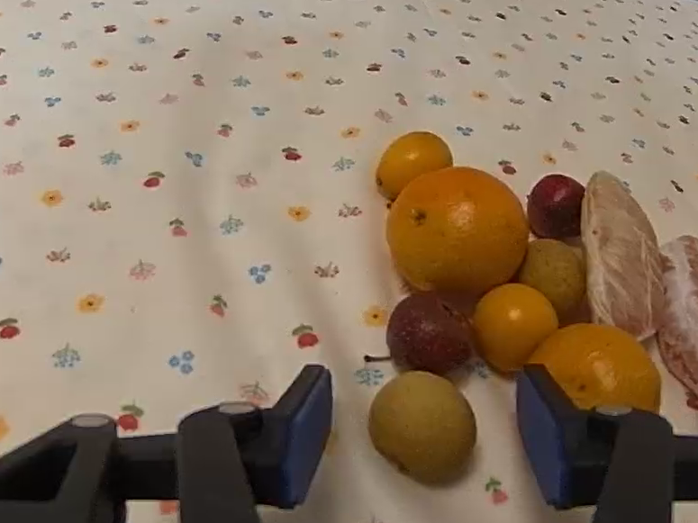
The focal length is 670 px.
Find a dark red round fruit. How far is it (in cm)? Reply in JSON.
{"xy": [428, 337], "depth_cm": 17.6}
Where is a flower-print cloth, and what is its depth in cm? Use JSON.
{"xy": [87, 178], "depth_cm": 20.9}
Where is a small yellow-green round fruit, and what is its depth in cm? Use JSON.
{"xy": [423, 422], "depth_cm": 15.7}
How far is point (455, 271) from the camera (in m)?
0.19
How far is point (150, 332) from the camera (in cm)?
17.4
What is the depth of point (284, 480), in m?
0.10
